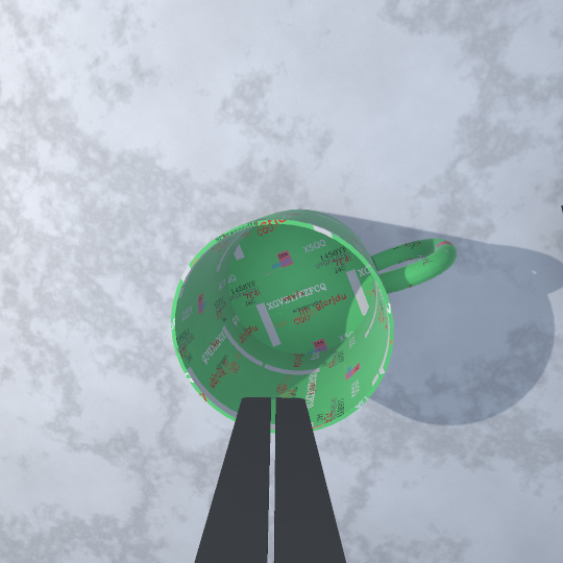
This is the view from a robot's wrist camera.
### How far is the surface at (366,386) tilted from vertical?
1 deg.

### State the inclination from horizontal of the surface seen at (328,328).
0 deg.

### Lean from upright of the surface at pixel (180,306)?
1 deg.

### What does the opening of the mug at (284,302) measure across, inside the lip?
9.4 cm.

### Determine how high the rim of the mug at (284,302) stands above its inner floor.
9.2 cm.

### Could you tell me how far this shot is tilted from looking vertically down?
15 deg.

